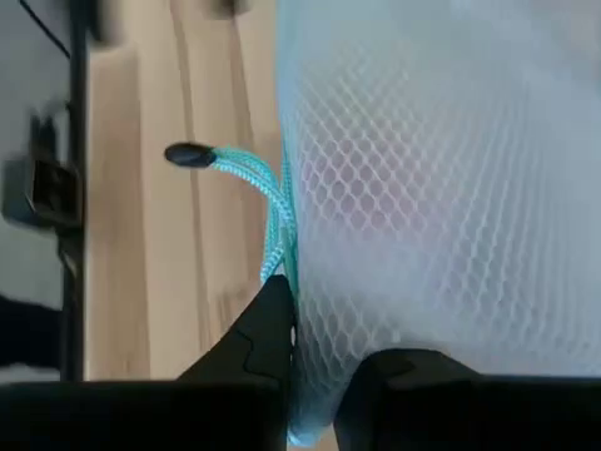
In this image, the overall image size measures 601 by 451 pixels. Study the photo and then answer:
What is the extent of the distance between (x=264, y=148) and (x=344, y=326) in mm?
220

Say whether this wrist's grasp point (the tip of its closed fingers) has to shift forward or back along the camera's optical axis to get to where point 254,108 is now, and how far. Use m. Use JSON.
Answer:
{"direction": "forward", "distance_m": 0.185}

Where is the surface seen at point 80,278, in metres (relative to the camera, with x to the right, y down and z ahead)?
(-0.161, 0.039, 0.285)

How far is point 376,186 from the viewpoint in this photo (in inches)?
4.32

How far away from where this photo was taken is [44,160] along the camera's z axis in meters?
0.267

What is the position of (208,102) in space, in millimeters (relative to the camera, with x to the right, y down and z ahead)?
(-70, -94, 305)

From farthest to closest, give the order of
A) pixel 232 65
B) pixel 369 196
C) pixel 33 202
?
pixel 232 65 > pixel 33 202 > pixel 369 196

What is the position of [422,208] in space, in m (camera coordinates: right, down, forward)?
(0.031, -0.004, 0.108)

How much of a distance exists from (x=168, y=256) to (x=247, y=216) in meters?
0.062

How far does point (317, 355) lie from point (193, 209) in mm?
216

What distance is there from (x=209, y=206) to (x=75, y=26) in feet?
0.799

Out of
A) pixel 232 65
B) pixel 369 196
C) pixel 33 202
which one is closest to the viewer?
pixel 369 196

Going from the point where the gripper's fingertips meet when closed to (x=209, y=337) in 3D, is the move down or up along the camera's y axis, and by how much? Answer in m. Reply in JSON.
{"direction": "down", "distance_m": 0.052}

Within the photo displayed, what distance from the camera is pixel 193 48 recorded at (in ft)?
1.063

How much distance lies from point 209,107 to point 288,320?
259 mm

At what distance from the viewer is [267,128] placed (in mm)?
287

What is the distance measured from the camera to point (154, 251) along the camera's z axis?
27.8 cm

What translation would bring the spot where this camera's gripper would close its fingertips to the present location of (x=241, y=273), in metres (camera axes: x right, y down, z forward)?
(-0.041, 0.012, 0.150)

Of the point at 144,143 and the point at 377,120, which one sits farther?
the point at 144,143

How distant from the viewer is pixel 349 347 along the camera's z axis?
0.073 metres

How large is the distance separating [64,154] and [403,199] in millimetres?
302

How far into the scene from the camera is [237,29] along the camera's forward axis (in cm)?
31.9

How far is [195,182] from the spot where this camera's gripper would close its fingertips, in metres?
0.200

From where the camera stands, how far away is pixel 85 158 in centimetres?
31.6

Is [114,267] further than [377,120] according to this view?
Yes

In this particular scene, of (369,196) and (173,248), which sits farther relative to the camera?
(173,248)

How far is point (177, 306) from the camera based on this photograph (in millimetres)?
262
